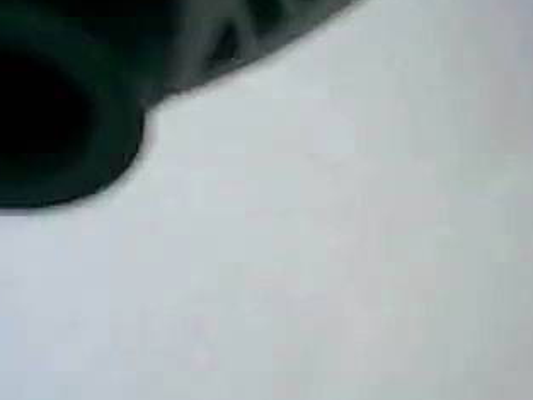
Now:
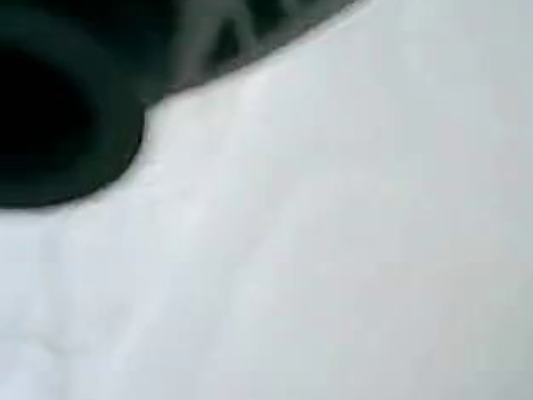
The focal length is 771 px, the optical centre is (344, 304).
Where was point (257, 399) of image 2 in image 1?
[378, 393]
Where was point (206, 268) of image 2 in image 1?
[352, 232]
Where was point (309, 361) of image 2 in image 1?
[446, 364]
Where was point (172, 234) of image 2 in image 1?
[320, 183]
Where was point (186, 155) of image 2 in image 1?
[357, 87]
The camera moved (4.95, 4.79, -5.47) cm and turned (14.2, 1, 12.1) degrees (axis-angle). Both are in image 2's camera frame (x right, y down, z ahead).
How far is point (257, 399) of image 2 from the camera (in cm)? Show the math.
In image 1: (378, 393)
Lens distortion: small
With the camera's turn undone = (378, 393) rotated by (-14.2, -1, -12.1) degrees = (406, 586)
Disparity in y = 586 − 399 = 187 px
Pixels from centre = 586 − 304 = 282 px
Depth = (focal length × move down − pixels from centre × move ahead) ÷ disparity = (771 × 4.79 − 282 × (-5.47)) ÷ 187 = (3693.09 − (-1542.54)) ÷ 187 = 5235.63 ÷ 187 = 28.0 cm
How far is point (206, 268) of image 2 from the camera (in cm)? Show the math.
In image 1: (352, 232)
Lens distortion: small
With the camera's turn undone = (352, 232) rotated by (-14.2, -1, -12.1) degrees = (344, 424)
Disparity in y = 424 − 268 = 156 px
Pixels from centre = 424 − 304 = 120 px
Depth = (focal length × move down − pixels from centre × move ahead) ÷ disparity = (771 × 4.79 − 120 × (-5.47)) ÷ 156 = (3693.09 − (-656.4)) ÷ 156 = 4349.49 ÷ 156 = 27.9 cm
